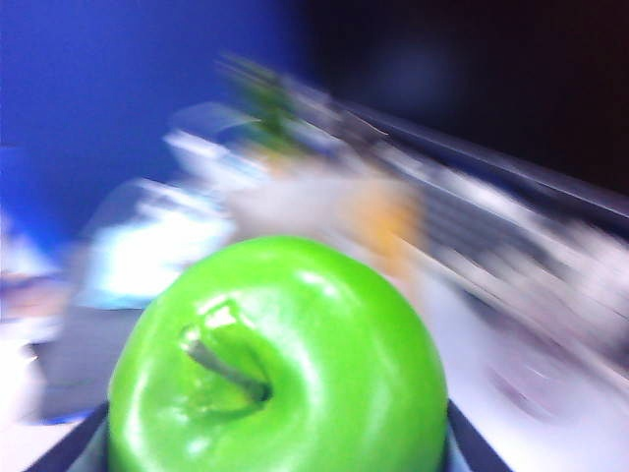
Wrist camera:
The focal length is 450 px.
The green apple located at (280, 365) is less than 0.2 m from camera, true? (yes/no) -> Yes
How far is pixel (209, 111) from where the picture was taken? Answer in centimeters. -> Roughly 77.7 cm
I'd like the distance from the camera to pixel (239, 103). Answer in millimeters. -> Roughly 806 mm
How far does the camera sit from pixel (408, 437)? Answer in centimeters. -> Roughly 8.0 cm
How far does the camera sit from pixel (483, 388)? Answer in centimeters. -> Roughly 47.4 cm
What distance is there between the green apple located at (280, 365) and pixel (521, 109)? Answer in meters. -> Roughly 0.381 m
